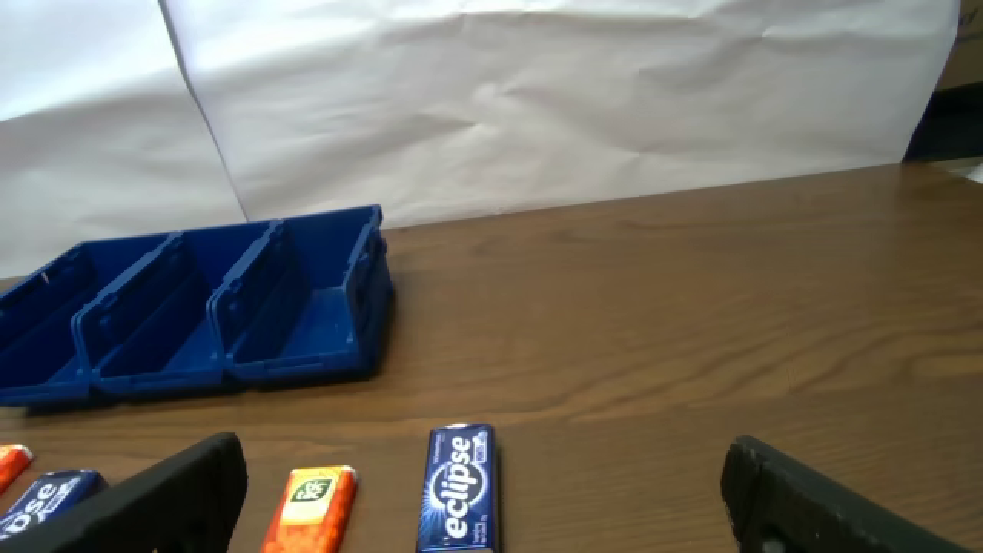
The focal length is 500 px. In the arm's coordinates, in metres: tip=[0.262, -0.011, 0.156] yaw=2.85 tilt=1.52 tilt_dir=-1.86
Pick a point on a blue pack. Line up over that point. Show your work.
Blue pack: pixel (458, 487)
Going straight down, the gripper lands: below the image
Error right in the image: about -0.039 m
Error up in the image: about 0.102 m
Image right, in the arm's axes = (cos(yaw), sin(yaw)) = (cos(2.85), sin(2.85)) = (-0.958, 0.287)
Image up, in the arm's axes = (-sin(yaw), cos(yaw)) = (-0.287, -0.958)
Move = error right * image right + error up * image up = -0.039 * (-0.958, 0.287) + 0.102 * (-0.287, -0.958) = (0.008, -0.109) m
New position = tip + move = (0.262, -0.011) + (0.008, -0.109) = (0.270, -0.120) m
Distance to move = sqrt(0.008^2 + (-0.109)^2) = 0.109 m
Lined up before moving (within 0.02 m)? 0.109 >= 0.02, so no
